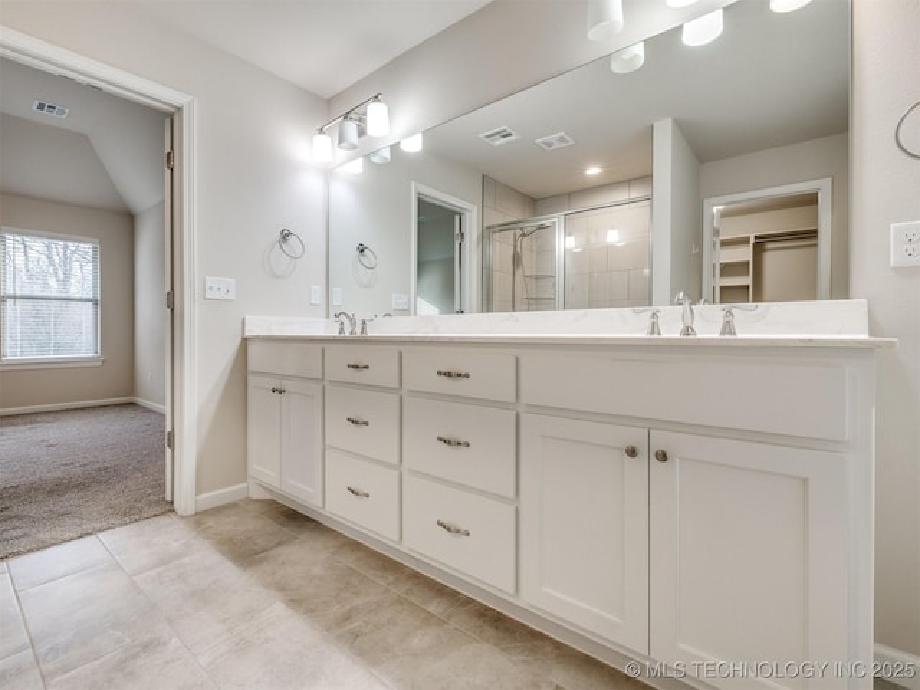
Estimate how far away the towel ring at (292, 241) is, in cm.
254.5
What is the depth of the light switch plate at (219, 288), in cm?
224.6
